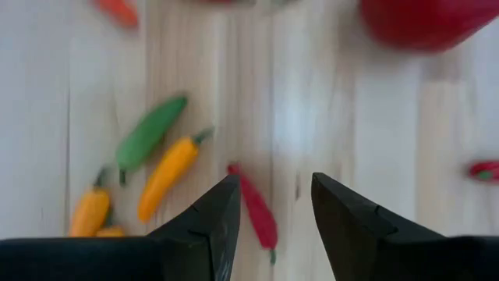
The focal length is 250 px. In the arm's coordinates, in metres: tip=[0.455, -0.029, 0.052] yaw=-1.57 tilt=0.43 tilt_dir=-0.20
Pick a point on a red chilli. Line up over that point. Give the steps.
Red chilli: pixel (263, 223)
Spot straight below the gripper: (261, 176)
Gap right in the image ≈ 0.001 m
Gap up in the image ≈ -0.029 m
Image right, in the arm's axes = (cos(yaw), sin(yaw)) = (cos(-1.57), sin(-1.57)) = (0.001, -1.000)
Image up, in the arm's axes = (-sin(yaw), cos(yaw)) = (1.000, 0.001)
Move = gap right × image right + gap up × image up = 0.001 × (0.001, -1.000) + (-0.029) × (1.000, 0.001) = (-0.029, -0.001) m
New position = tip + move = (0.455, -0.029) + (-0.029, -0.001) = (0.426, -0.030) m
Distance to move = √((-0.029)² + (-0.001)²) = 0.029 m
Lined up before moving (within 0.02 m)? 0.029 ≥ 0.02, so no
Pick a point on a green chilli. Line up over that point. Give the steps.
Green chilli: pixel (136, 147)
Spot straight below the gripper: (261, 176)
Gap right in the image ≈ -0.073 m
Gap up in the image ≈ 0.017 m
Image right, in the arm's axes = (cos(yaw), sin(yaw)) = (cos(-1.57), sin(-1.57)) = (0.001, -1.000)
Image up, in the arm's axes = (-sin(yaw), cos(yaw)) = (1.000, 0.001)
Move = gap right × image right + gap up × image up = -0.073 × (0.001, -1.000) + 0.017 × (1.000, 0.001) = (0.017, 0.073) m
New position = tip + move = (0.455, -0.029) + (0.017, 0.073) = (0.472, 0.044) m
Distance to move = √(0.017² + 0.073²) = 0.075 m
Lined up before moving (within 0.02 m)? 0.075 ≥ 0.02, so no
